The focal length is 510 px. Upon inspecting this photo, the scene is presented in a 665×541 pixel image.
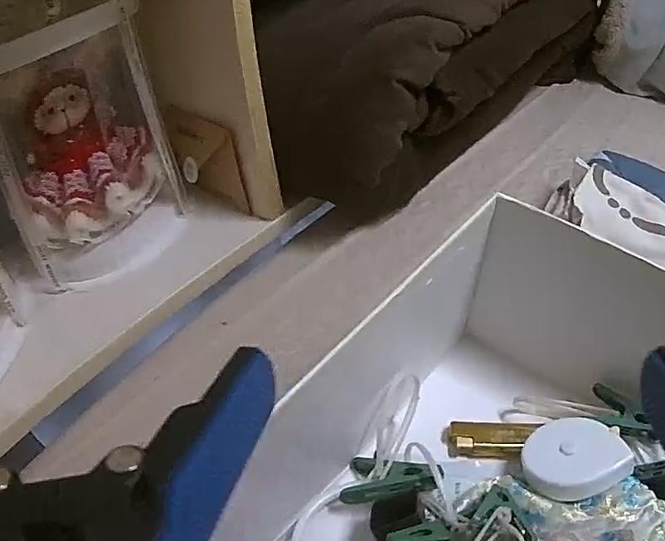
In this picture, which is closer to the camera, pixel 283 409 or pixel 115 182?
pixel 283 409

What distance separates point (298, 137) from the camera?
41.1 cm

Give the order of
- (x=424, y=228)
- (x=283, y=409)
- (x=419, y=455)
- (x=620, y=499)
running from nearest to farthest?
(x=283, y=409) < (x=620, y=499) < (x=419, y=455) < (x=424, y=228)

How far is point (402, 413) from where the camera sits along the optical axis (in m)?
0.288

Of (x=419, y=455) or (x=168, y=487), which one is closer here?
(x=168, y=487)

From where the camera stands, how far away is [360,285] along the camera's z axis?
1.354ft

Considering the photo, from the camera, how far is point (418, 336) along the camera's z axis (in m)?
0.252

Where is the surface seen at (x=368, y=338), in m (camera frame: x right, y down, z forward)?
(0.014, 0.027, 0.202)

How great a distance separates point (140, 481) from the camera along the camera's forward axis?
0.078 m

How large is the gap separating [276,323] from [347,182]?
0.127m

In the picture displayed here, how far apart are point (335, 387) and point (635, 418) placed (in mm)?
175

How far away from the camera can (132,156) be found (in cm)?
42.1

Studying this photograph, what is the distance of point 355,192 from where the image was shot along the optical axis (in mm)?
422

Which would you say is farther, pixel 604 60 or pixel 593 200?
pixel 604 60

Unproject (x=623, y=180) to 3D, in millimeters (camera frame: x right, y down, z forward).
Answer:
(275, -83, 423)

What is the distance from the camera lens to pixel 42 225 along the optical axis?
38.6 cm

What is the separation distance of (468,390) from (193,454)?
0.241 m

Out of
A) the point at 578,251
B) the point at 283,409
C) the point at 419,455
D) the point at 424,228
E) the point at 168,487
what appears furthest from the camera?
the point at 424,228

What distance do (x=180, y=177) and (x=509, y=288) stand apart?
1.048ft

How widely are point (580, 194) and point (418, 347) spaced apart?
251mm

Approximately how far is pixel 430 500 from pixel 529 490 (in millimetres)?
52

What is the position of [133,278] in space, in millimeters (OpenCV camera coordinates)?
(-169, 10, 408)

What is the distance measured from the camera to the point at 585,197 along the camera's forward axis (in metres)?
0.407
